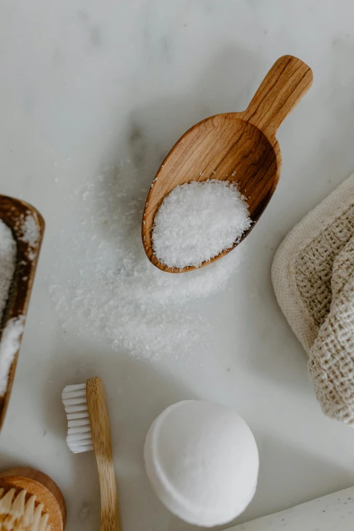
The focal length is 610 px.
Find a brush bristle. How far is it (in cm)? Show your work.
Location: (77, 418)
Endpoints: (73, 385), (81, 451)
Size in the image = √((81 - 73)² + (451 - 385)²) = 66 px
True size ≈ 2.8 cm
Depth = focal length · true size / size in the image = 610 · 2.8 / 66 = 25.9 cm
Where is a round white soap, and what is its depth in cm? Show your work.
Location: (202, 462)
Endpoints: (178, 403), (226, 522)
Size in the image = √((226 - 178)² + (522 - 403)²) = 128 px
True size ≈ 4.9 cm
Depth = focal length · true size / size in the image = 610 · 4.9 / 128 = 23.4 cm
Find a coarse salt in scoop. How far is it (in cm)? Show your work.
Location: (199, 222)
Endpoints: (154, 252), (241, 194)
Size in the image = √((241 - 154)² + (252 - 194)²) = 105 px
True size ≈ 4.4 cm
Depth = focal length · true size / size in the image = 610 · 4.4 / 105 = 25.6 cm
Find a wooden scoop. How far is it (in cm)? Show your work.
Location: (233, 149)
Endpoints: (144, 247), (308, 68)
Size in the image = √((308 - 144)² + (247 - 68)²) = 243 px
True size ≈ 10.4 cm
Depth = focal length · true size / size in the image = 610 · 10.4 / 243 = 26.1 cm
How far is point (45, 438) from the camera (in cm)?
26.7
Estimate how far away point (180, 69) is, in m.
0.276
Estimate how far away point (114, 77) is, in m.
0.272
